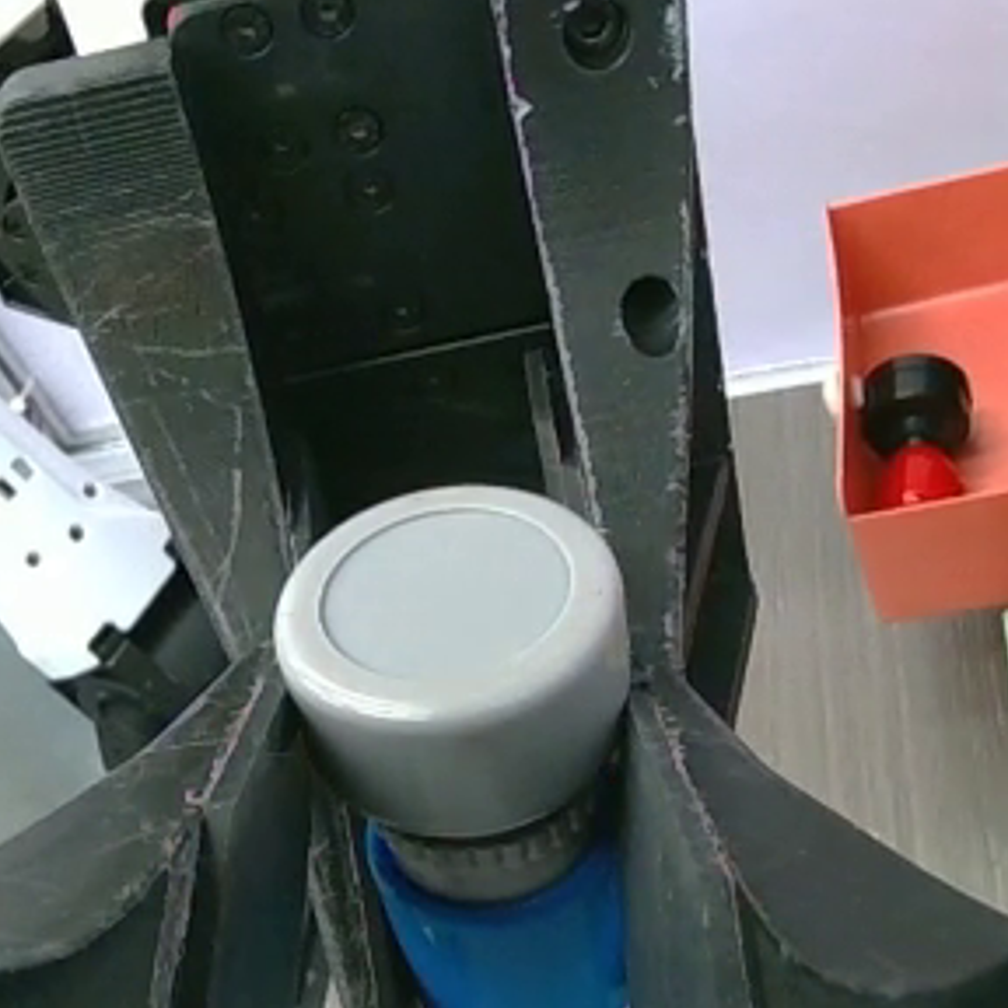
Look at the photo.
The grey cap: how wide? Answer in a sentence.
Side to side, the width of the grey cap is about 3.1 centimeters.
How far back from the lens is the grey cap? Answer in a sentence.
From the look of it, the grey cap is 12.2 centimeters from the camera.
